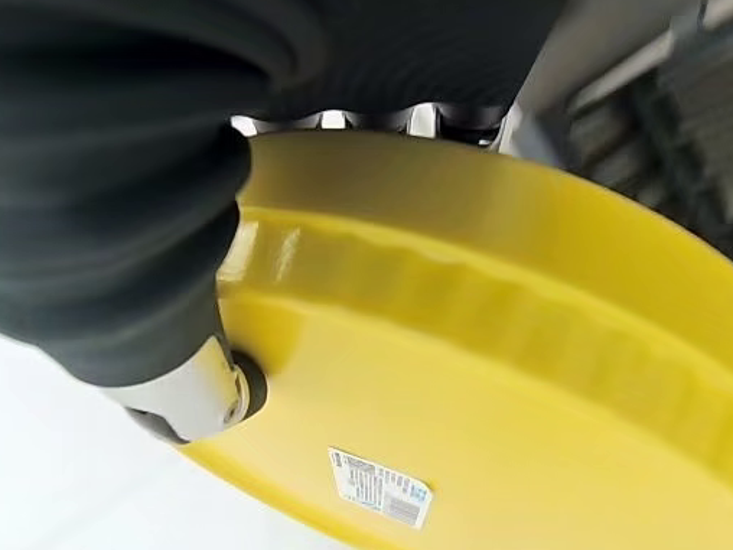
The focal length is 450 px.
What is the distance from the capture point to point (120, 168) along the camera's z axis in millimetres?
48

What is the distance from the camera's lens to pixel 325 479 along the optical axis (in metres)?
0.17

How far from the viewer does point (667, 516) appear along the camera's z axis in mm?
101

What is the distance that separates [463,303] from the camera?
7.8 cm

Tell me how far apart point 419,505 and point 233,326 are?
9.7 cm

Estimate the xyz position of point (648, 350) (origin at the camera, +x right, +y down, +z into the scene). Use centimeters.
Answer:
(4.9, 1.3, 8.2)

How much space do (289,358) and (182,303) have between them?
0.178ft

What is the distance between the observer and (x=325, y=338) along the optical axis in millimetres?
100

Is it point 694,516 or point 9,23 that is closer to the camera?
point 9,23

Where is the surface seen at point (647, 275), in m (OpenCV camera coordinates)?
(0.051, 0.000, 0.085)

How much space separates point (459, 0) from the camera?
65 millimetres

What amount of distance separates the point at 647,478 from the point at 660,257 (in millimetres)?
44

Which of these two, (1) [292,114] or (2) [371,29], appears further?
(1) [292,114]

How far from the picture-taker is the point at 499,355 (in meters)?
0.08

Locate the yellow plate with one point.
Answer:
(533, 402)

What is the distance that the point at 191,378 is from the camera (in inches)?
3.13

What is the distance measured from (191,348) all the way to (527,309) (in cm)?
5.7

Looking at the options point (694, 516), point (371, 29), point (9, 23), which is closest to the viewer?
point (9, 23)
